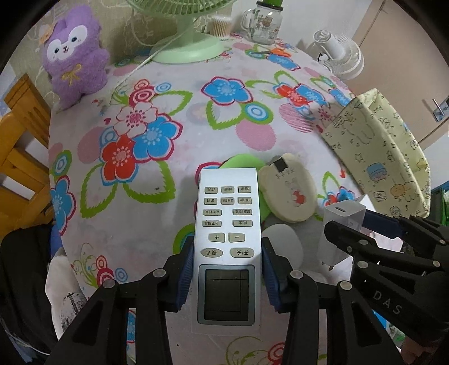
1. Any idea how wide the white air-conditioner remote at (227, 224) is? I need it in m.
Roughly 0.043m.
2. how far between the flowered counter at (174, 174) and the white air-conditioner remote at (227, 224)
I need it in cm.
Roughly 10.5cm.
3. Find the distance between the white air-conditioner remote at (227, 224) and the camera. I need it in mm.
Roughly 112mm.
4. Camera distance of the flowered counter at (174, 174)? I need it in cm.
Roughly 18.7cm.
